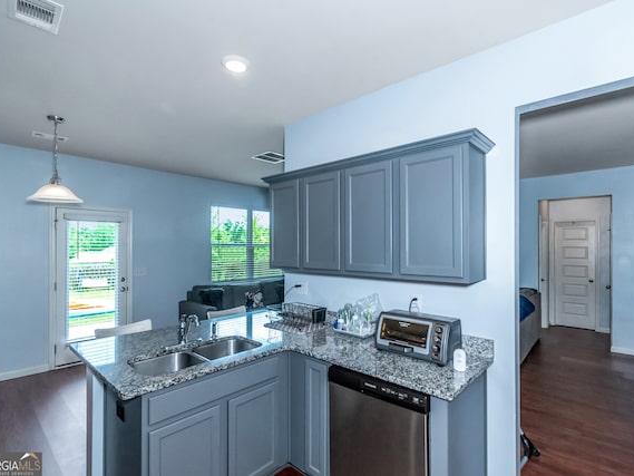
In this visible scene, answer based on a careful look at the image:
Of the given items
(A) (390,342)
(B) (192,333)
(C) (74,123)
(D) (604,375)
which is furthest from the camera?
(D) (604,375)

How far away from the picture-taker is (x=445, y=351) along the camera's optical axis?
5.89 feet

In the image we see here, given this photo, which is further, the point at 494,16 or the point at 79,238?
the point at 79,238

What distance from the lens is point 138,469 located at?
64.0 inches

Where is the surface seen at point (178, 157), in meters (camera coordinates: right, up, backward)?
(-1.87, 1.09, -4.63)

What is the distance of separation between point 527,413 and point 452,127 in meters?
2.75

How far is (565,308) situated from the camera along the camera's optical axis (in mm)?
6339

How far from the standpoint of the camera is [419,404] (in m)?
1.55

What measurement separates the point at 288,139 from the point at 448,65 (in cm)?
164

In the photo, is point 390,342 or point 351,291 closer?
point 390,342

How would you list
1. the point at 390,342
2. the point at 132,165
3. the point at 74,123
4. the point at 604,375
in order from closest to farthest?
the point at 390,342 → the point at 74,123 → the point at 604,375 → the point at 132,165

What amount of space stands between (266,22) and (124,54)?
38.3 inches

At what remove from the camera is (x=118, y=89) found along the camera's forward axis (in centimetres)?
260

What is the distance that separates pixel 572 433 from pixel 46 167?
633cm

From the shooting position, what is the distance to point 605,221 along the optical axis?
596 cm

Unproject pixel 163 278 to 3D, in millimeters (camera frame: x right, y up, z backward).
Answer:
(-2431, -638, -5416)

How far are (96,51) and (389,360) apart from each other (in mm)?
2556

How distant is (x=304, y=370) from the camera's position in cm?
221

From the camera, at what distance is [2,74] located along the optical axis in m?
2.39

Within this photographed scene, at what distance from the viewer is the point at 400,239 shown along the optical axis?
211 cm

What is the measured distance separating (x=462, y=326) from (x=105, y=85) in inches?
120

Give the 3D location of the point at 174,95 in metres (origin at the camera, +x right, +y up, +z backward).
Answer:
(-1.13, 1.13, -2.70)

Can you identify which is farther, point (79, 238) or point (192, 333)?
point (79, 238)
